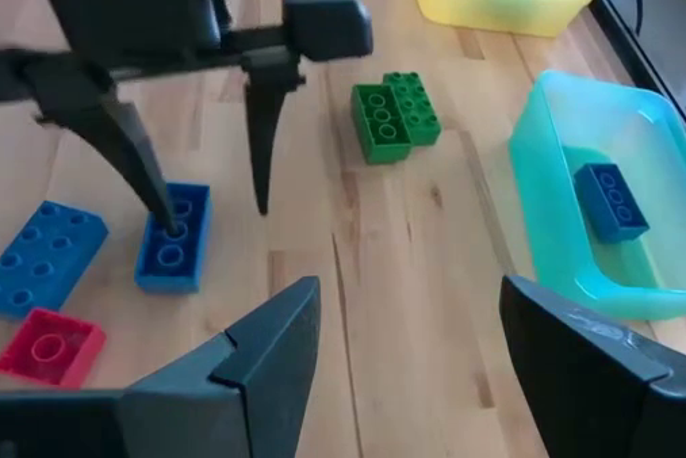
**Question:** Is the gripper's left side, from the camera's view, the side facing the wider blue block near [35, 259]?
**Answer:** yes

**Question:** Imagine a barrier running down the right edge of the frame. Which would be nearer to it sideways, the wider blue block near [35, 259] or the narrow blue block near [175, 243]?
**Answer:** the narrow blue block

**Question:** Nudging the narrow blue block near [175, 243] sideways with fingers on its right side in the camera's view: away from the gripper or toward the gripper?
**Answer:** away from the gripper

